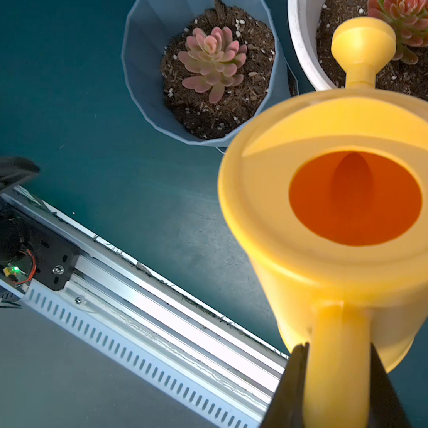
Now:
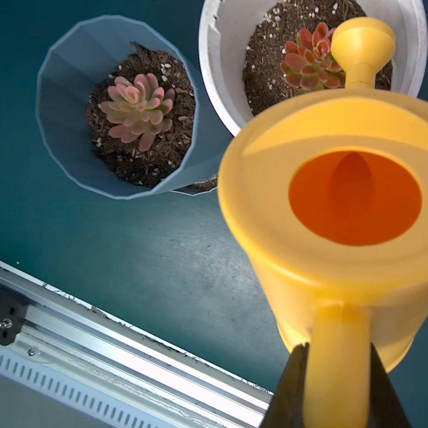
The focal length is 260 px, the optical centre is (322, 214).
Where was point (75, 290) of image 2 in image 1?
[123, 245]
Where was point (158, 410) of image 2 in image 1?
[191, 371]
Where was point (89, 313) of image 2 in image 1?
[134, 269]
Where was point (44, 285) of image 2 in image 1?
[95, 237]
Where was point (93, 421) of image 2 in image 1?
[129, 374]
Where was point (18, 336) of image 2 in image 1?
[67, 284]
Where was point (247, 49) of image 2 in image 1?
[323, 8]
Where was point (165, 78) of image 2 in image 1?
[238, 34]
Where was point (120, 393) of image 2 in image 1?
[157, 349]
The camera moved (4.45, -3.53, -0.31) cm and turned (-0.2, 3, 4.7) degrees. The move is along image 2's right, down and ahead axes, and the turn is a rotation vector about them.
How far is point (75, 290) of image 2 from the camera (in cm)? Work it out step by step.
Match in image 1: (123, 245)
Lens distortion: small, but non-square pixels can throw off triangulation
Estimated depth ~ 36.6 cm
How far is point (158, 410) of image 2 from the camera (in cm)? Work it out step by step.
Match in image 1: (191, 371)
Lens distortion: small, but non-square pixels can throw off triangulation
Estimated depth ~ 37.7 cm
